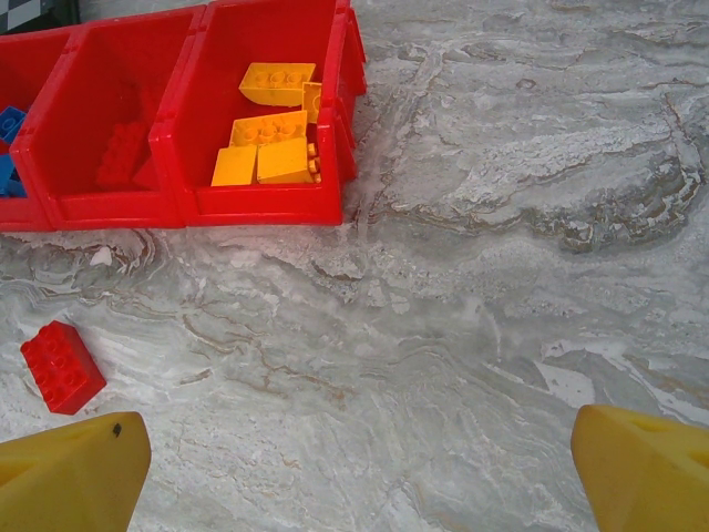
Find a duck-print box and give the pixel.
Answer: I can't see the duck-print box here.
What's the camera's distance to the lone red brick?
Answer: The estimated depth of the lone red brick from the camera is 0.301 m.
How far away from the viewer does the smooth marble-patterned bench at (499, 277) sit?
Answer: Seen from the camera, the smooth marble-patterned bench at (499, 277) lies at a depth of 0.281 m.
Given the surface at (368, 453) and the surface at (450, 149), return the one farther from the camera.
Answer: Of the surface at (368, 453) and the surface at (450, 149), the camera is farther from the surface at (450, 149).
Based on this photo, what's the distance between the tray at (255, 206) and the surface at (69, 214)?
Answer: In the real scene, the tray at (255, 206) and the surface at (69, 214) are separated by 0.161 m, point to point.
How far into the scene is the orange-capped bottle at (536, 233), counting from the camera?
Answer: I can't see the orange-capped bottle here.
